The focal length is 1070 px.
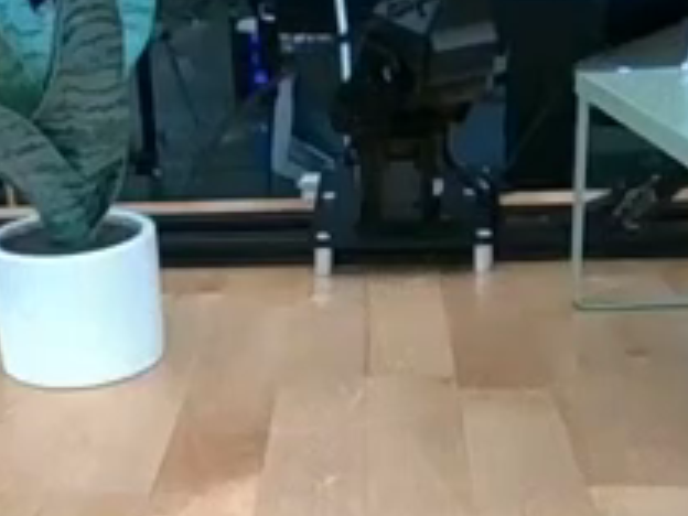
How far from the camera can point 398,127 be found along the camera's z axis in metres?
0.729

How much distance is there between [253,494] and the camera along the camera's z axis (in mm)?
464

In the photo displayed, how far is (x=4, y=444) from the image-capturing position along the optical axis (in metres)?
0.505

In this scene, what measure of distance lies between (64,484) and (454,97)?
37.0 cm

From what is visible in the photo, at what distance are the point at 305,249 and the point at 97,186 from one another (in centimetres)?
22.9

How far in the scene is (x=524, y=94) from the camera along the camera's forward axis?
116.9cm

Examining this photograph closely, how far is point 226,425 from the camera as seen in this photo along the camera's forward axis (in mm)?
529

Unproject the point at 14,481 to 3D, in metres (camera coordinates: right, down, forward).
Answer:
(-0.152, 0.102, 0.473)

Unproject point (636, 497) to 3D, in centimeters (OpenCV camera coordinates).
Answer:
(12.2, 10.2, 46.2)

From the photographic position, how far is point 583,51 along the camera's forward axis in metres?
1.152

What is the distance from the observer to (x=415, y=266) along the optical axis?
2.495ft

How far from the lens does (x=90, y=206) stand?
57.0 cm

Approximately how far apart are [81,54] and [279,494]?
0.227m

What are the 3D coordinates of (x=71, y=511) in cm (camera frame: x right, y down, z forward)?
(-11.9, 11.0, 44.7)

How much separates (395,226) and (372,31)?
0.130 meters

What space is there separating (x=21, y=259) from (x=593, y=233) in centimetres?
40.6

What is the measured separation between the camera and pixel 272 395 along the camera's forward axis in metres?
0.559

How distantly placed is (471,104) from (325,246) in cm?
13.2
